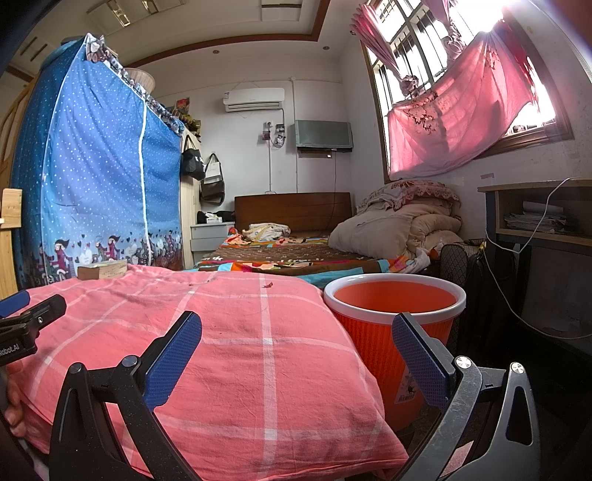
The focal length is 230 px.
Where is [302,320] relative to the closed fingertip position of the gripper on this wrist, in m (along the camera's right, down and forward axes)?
(0.009, 0.048, 0.126)

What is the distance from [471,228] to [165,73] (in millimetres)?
4183

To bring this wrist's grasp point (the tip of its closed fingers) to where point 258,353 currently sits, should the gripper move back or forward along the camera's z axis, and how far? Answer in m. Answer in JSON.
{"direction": "forward", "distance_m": 0.066}

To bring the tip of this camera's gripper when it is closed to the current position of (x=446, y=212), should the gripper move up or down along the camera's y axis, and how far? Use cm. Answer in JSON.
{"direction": "up", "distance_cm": 23.2}

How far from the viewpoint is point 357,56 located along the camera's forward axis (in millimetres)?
1942

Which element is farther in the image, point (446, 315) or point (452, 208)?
point (452, 208)

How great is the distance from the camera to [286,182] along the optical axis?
8.956 feet

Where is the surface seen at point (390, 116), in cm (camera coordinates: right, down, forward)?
(85.4, -115.7, 164.3)

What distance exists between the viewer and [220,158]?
261.9 centimetres

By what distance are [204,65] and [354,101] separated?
7.458 ft

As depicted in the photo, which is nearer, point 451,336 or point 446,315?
point 446,315

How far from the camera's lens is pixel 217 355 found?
0.187 meters

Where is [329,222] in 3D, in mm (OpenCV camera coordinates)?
(436, -296, 2733)

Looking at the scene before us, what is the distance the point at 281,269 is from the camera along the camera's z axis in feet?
2.609

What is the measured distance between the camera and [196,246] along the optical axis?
2.235 m

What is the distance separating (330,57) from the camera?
249.4cm

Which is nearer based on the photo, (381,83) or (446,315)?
(446,315)

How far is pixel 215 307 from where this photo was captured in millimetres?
265

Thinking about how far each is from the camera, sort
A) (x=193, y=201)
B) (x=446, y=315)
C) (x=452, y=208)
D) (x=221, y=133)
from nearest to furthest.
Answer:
(x=446, y=315), (x=452, y=208), (x=193, y=201), (x=221, y=133)

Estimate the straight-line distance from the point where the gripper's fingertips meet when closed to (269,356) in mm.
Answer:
93

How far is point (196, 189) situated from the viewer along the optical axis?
243.1 cm

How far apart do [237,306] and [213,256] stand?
1195 millimetres

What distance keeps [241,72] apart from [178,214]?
2.290 meters

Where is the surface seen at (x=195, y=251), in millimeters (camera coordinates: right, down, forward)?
(-1028, 39, 2233)

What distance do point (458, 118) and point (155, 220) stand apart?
2.015 meters

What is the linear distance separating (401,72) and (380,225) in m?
1.482

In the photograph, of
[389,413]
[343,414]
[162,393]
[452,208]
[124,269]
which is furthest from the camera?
[452,208]
